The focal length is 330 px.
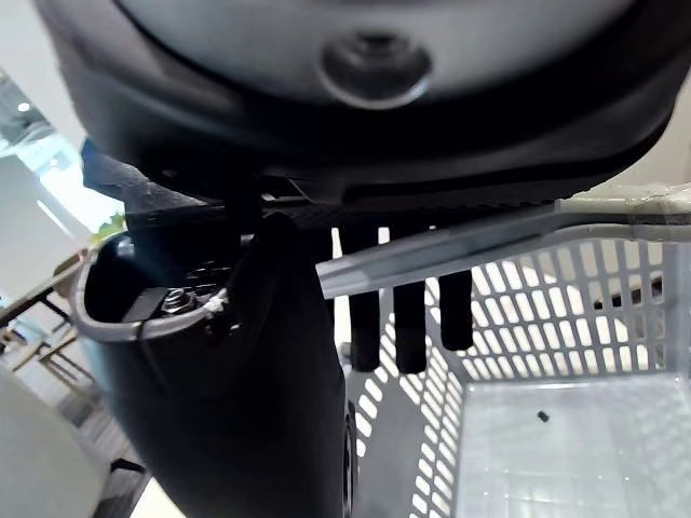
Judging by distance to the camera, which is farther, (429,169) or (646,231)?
(646,231)

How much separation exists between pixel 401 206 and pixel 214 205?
1.49 inches

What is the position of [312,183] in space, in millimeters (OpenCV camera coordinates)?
(-7, -15, 61)

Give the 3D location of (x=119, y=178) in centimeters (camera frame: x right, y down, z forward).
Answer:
(-4.5, -1.7, 6.3)

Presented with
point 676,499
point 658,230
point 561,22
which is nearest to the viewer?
point 561,22

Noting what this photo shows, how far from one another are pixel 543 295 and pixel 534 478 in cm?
14.5

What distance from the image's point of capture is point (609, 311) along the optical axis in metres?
0.262

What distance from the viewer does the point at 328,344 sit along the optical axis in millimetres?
77

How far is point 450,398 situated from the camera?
12.71 inches

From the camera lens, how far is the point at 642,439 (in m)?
0.246

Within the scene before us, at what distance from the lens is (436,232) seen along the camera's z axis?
9.7 cm

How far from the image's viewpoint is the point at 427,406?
30.3cm

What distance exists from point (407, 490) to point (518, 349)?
16.0cm

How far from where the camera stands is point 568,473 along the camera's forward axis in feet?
0.817

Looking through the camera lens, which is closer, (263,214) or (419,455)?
(263,214)

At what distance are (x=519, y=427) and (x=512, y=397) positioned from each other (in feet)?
0.095

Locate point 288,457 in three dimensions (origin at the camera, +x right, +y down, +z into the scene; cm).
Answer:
(-1.2, 3.8, 6.4)

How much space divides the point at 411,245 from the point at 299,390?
0.054 metres

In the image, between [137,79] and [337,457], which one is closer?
[137,79]

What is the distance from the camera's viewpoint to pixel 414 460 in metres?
0.273

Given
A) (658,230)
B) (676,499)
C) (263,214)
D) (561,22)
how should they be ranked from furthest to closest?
(676,499) > (658,230) > (263,214) > (561,22)

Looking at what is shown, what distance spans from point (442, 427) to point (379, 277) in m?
0.257

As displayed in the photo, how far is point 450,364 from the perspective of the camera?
33.9 cm
